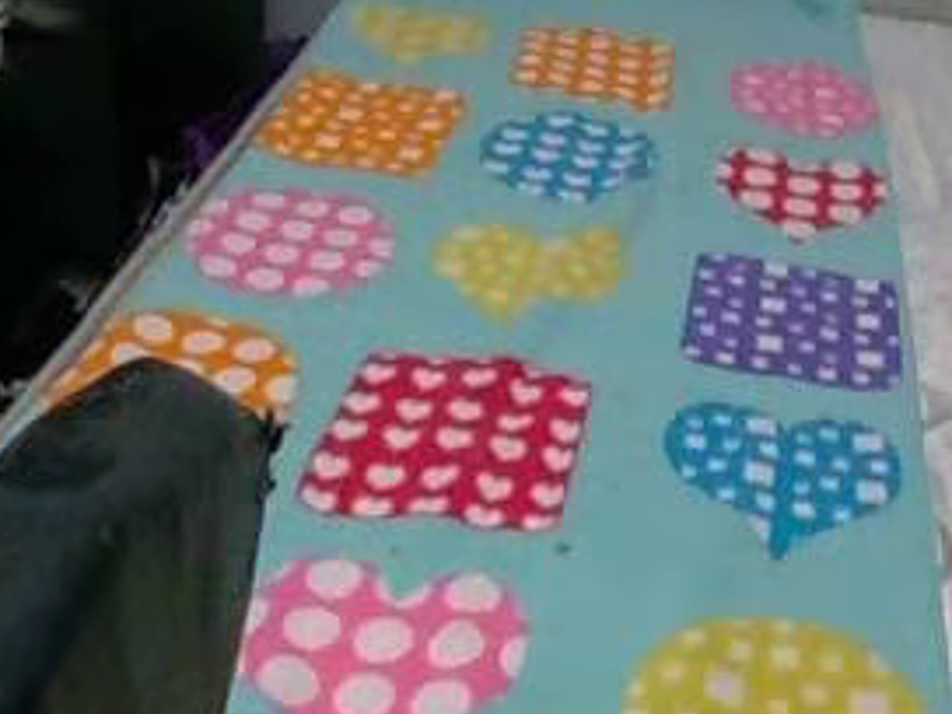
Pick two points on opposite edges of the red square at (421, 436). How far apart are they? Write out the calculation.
Real size ≈ 13.0 cm
Edge pixels: (327, 429), (578, 449)
Size in pixels = √((578 − 327)² + (449 − 429)²) = 252 px
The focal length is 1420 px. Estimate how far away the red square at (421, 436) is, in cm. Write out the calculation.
Depth = focal length × real size ÷ size in pixels = 1420 × 13.0 ÷ 252 = 73.3 cm
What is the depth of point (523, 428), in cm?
75.1
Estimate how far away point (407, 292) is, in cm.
84.6
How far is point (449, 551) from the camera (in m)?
0.666
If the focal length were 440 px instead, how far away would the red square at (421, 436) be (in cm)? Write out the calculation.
Depth = focal length × real size ÷ size in pixels = 440 × 13.0 ÷ 252 = 22.7 cm
